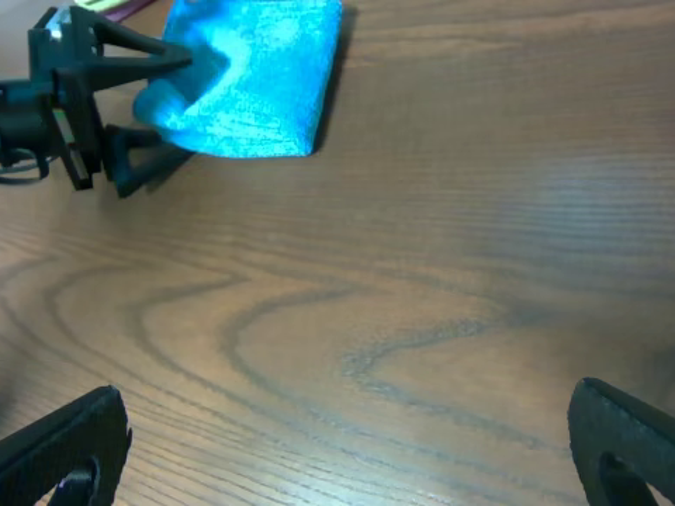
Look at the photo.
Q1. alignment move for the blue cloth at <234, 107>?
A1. Slide 3.0 in left and 1.2 in up.

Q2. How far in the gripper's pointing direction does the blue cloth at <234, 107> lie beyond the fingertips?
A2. 10.5 in forward.

